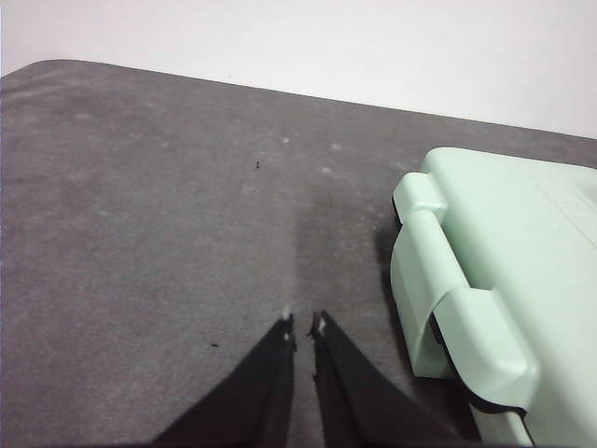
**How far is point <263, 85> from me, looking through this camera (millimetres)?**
Roughly 662 millimetres from the viewpoint.

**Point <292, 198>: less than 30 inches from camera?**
Yes

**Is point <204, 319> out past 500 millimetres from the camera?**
No

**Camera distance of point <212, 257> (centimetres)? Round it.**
Maybe 31 centimetres.

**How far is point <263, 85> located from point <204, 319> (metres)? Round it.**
Best guess: 0.48 metres.

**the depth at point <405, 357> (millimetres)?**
I'd estimate 265 millimetres.

